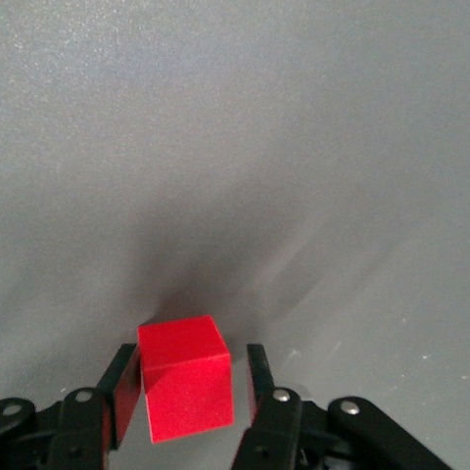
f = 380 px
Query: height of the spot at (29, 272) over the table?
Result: It's 0.0 centimetres up.
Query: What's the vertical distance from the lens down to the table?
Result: It's 16.1 centimetres up.
